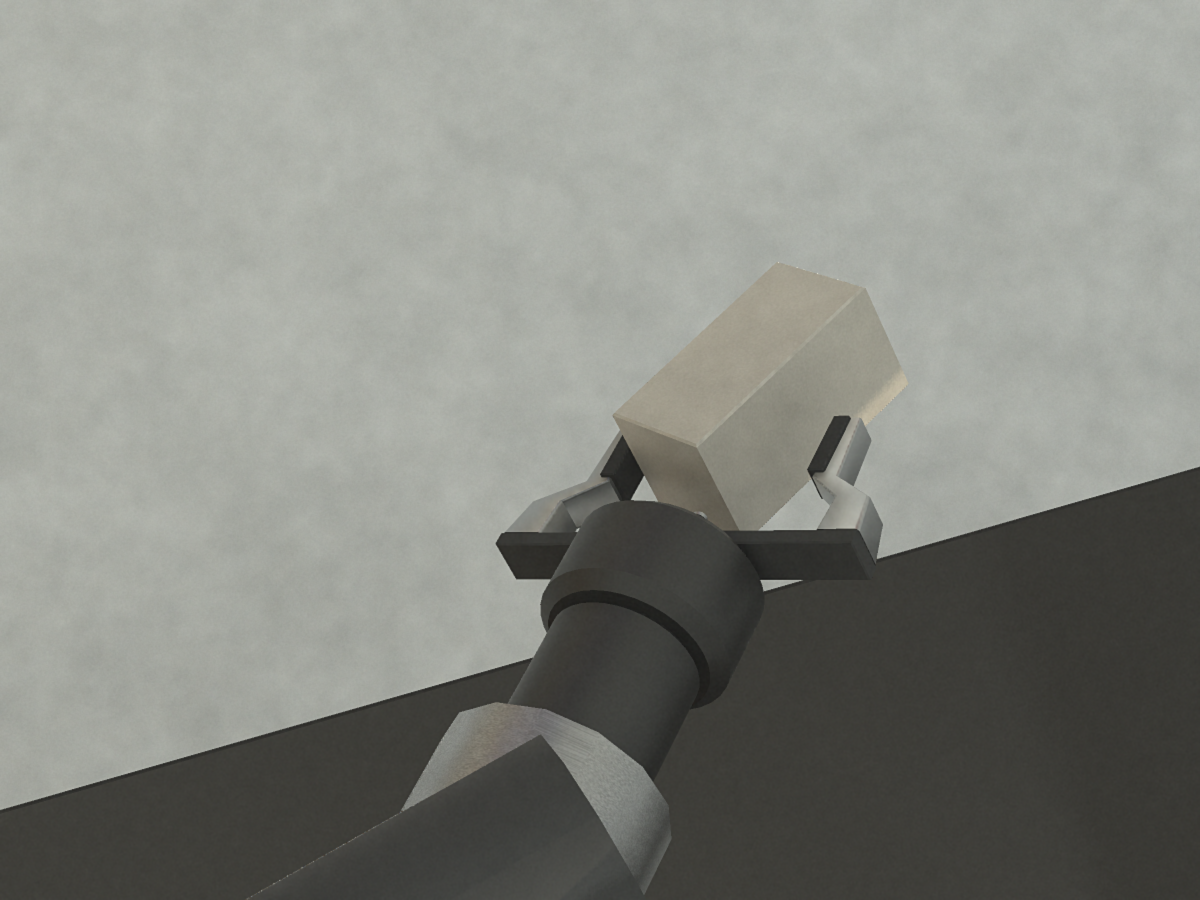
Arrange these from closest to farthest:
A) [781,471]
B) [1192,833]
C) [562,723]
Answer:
[562,723] → [781,471] → [1192,833]

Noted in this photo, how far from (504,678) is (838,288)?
0.209 metres

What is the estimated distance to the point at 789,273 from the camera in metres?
0.972

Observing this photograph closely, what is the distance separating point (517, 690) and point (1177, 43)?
1091 millimetres

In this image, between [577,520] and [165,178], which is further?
[165,178]

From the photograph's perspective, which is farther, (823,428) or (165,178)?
(165,178)

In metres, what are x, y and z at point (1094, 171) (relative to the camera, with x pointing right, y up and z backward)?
(0.311, 0.175, -1.796)

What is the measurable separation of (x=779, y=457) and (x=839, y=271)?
2.775 ft

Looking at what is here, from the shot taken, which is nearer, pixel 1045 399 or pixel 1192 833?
pixel 1192 833

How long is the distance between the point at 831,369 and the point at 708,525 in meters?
0.091

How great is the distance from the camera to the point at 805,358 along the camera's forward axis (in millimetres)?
939

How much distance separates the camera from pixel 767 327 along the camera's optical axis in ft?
3.125

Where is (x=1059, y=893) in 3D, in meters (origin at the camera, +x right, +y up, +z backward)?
(0.166, -0.160, -1.030)

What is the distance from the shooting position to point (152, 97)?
182.1cm

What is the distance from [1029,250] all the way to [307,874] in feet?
3.514

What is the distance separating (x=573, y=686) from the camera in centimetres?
85.0

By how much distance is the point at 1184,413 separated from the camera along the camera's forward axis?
174.3 cm

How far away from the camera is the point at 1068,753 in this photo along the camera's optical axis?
1046 millimetres

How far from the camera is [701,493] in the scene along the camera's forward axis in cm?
94.2

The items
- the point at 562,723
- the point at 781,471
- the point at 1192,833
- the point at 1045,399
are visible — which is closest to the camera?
the point at 562,723

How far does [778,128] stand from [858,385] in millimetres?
871

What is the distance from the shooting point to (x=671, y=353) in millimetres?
1760

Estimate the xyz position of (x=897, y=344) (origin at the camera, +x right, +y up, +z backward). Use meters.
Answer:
(0.184, 0.065, -1.760)
